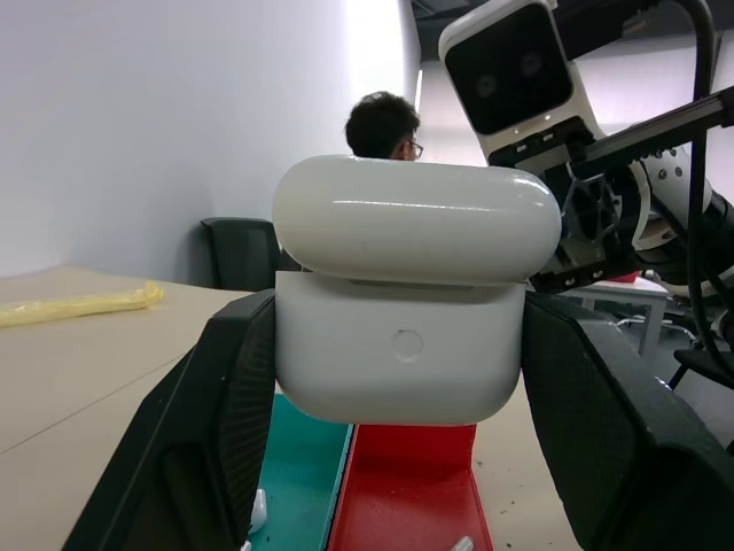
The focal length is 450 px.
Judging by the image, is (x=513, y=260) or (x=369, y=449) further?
(x=369, y=449)

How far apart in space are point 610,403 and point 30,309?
0.62 metres

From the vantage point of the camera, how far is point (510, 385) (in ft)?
0.30

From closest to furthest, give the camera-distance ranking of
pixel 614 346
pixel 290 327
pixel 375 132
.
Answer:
pixel 614 346 < pixel 290 327 < pixel 375 132

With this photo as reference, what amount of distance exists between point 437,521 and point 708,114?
0.22m

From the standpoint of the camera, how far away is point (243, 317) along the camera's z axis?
0.264ft

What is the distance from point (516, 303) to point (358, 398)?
3.7 cm

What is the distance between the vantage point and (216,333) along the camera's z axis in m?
0.07

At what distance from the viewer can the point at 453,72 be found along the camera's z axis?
0.18 m

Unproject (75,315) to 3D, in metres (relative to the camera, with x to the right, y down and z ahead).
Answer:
(-0.353, 0.045, 0.545)

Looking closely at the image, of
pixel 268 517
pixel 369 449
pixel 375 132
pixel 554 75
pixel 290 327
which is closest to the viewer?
pixel 290 327

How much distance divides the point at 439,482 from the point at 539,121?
0.21m

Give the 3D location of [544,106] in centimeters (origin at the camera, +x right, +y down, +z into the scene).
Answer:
(7.2, -6.9, 18.1)

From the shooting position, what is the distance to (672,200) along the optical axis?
23.8cm

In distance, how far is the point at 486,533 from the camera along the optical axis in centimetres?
23.4

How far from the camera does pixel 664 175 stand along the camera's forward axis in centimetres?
23.0

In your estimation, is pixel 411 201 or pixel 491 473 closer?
pixel 411 201

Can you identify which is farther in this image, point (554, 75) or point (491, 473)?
point (491, 473)

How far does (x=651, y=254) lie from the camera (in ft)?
0.86

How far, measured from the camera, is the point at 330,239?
80 millimetres

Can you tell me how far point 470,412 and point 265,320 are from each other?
0.145 ft

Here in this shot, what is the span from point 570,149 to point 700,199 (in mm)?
63

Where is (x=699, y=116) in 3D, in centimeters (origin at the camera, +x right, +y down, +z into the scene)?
(9.9, -4.8, 13.2)
